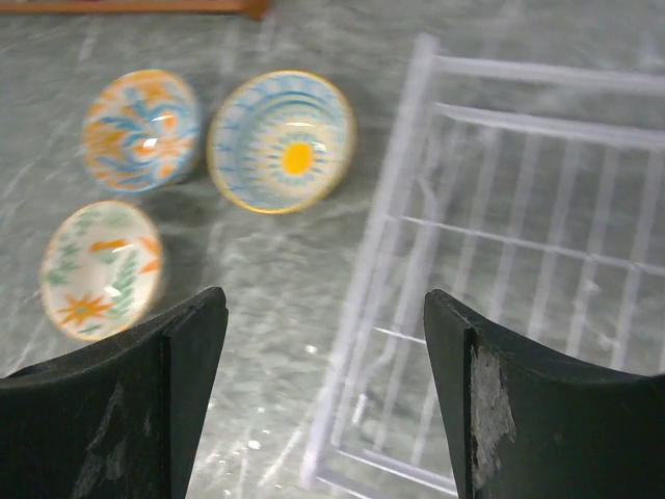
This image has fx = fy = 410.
Suppose the white dish rack near [523, 213] gets bumped rightward in the photo. Does that move it toward the centre?
No.

If x were measured leftward from the right edge, which of the white dish rack near [523, 213] and the image centre would have the higher x, the centre or the object?
The centre.

